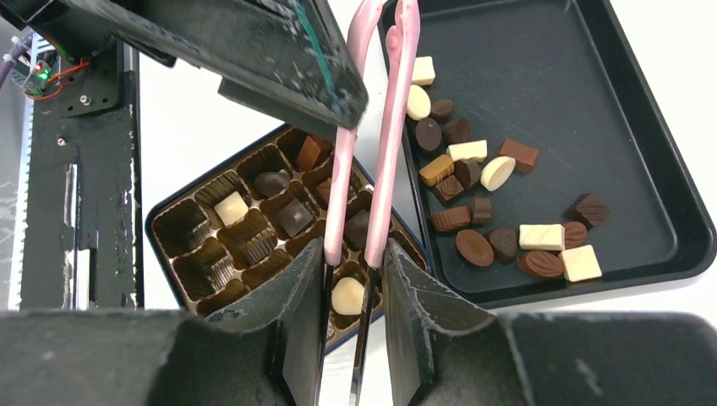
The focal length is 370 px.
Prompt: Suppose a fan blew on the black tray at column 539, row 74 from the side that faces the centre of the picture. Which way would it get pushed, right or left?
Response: right

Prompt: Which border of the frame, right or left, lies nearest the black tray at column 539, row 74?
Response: right

